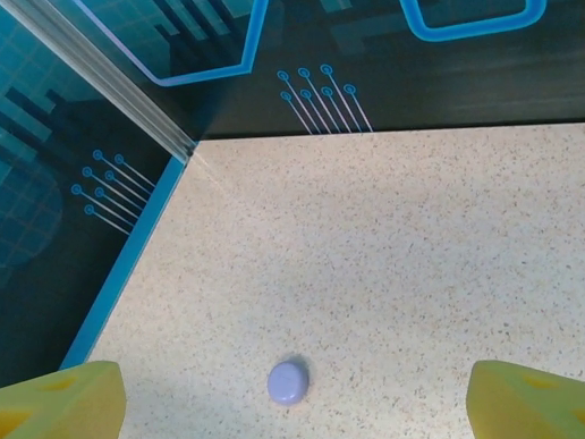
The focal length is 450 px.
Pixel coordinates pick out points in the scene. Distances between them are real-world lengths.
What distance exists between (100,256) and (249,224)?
0.318 meters

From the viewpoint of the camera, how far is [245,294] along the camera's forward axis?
0.630 metres

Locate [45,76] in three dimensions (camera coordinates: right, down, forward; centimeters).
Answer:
(-40.2, -23.3, 71.3)

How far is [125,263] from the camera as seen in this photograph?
0.823m

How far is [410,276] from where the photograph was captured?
1.708 feet

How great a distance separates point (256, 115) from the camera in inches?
29.43

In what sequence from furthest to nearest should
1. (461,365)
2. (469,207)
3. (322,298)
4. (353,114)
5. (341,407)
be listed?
(353,114), (322,298), (469,207), (341,407), (461,365)

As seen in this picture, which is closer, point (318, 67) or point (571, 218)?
point (571, 218)

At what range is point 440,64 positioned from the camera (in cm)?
51.8

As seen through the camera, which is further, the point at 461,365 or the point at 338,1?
the point at 338,1

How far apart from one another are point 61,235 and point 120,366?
0.251m

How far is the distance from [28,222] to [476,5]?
705 mm

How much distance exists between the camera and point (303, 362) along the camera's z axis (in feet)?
1.747

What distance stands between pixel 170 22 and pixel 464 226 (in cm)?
48.3

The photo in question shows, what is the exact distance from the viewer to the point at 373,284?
540 mm

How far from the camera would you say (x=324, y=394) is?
500 millimetres

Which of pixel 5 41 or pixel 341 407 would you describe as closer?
pixel 341 407

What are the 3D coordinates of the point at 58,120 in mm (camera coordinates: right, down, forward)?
(-393, -166, 736)

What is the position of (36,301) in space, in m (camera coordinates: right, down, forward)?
(-0.426, 0.136, 0.731)

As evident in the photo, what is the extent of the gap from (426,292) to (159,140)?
2.027ft

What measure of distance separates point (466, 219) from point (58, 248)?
0.649m

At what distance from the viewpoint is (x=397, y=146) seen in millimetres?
629

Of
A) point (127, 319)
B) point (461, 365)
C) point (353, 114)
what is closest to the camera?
point (461, 365)
